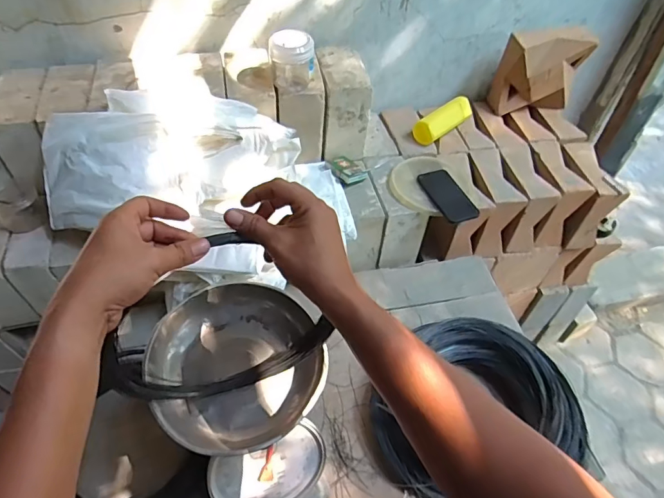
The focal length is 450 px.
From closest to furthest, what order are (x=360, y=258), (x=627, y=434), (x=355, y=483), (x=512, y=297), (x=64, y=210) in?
(x=355, y=483), (x=64, y=210), (x=360, y=258), (x=512, y=297), (x=627, y=434)

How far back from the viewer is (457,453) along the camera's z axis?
0.347 m

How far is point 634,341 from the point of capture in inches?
72.17

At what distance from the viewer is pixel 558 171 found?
1164 millimetres

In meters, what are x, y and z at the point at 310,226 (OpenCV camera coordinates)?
(-0.021, -0.021, 0.418)

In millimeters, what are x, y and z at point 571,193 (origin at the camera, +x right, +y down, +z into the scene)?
(564, -132, 1104)

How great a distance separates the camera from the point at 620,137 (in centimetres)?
155.0

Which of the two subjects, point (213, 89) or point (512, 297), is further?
point (512, 297)

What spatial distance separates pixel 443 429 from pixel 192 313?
1.441 feet

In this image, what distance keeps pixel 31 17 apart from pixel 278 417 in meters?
0.987

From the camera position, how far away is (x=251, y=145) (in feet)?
2.980

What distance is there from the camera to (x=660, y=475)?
1502 mm

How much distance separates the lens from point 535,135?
126.0 centimetres

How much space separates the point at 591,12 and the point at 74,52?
1.346 metres

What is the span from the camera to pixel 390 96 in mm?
1271

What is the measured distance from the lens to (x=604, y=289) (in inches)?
74.34

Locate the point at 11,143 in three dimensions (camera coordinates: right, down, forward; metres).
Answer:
(-0.665, -0.220, 0.893)

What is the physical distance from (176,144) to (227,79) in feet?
0.742

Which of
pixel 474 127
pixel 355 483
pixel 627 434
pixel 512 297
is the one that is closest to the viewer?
pixel 355 483

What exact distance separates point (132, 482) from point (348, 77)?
926 mm

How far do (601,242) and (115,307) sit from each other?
1.319 m

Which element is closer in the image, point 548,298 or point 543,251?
point 543,251
